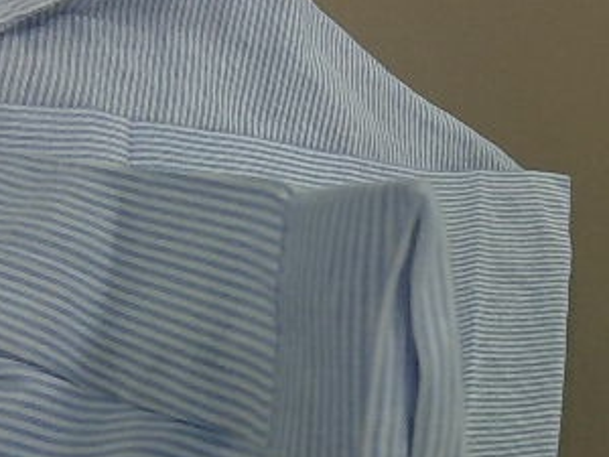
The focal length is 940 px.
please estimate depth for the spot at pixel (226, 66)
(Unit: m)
About 0.341 m.
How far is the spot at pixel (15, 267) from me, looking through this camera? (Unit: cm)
About 27.5 cm.
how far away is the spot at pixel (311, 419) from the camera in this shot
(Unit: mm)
About 203 mm.
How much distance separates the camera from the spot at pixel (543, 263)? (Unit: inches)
About 14.9 in.
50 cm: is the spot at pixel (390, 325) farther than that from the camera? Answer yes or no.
No.
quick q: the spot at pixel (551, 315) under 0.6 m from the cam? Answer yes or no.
Yes.
